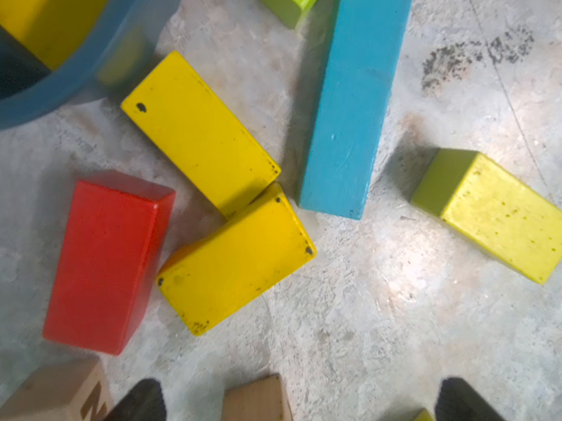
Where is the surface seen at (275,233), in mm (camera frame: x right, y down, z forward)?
(-2, 8, 134)

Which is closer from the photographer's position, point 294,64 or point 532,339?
point 294,64

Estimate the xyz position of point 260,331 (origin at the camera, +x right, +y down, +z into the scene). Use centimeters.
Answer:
(-0.9, 5.5, 17.4)

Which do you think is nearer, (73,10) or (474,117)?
(73,10)

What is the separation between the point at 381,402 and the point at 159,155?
0.527ft

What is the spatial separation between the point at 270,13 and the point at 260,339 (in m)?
0.139

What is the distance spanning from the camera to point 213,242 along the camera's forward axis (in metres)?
0.134

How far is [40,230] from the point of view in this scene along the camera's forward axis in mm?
157

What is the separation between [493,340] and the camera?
18.3 cm

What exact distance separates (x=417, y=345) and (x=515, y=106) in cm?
12.1

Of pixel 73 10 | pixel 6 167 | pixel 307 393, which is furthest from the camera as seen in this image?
pixel 307 393

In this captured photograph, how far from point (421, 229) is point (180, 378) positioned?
5.31 inches

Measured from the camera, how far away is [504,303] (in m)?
0.179

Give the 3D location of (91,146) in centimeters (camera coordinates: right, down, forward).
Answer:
(-7.9, -2.6, 15.1)

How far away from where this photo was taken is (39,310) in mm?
165

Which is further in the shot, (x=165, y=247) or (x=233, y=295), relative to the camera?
(x=165, y=247)

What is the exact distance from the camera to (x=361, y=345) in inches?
7.02

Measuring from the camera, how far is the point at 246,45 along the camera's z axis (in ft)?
0.475

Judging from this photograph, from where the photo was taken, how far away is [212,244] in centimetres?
13.4

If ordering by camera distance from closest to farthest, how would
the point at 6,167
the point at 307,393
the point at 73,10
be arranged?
1. the point at 73,10
2. the point at 6,167
3. the point at 307,393

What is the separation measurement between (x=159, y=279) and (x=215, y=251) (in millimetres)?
23

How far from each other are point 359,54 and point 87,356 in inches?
6.87

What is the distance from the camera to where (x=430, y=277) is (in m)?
0.173
